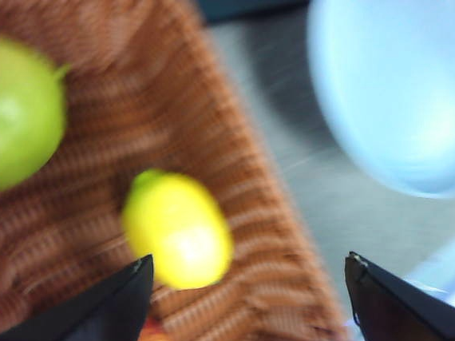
For someone standing behind the camera and facing the same way, is the lemon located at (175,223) to their right or left of the green apple?
A) left
B) right
-> B) right
To widen the gap between the lemon and the green apple by nudging only the green apple, which side of the green apple do you touch, left or right, in the camera's view?
A) left
B) right
-> B) right
Were the basket located at (153,104) exchanged with an item placed at the very middle of the picture, in which direction, right or left, would the item be carried?
A) right
B) left
-> B) left
If the image is revealed gradually from the bottom up, which of the lemon or the green apple appears first?
A) the lemon
B) the green apple
-> A) the lemon
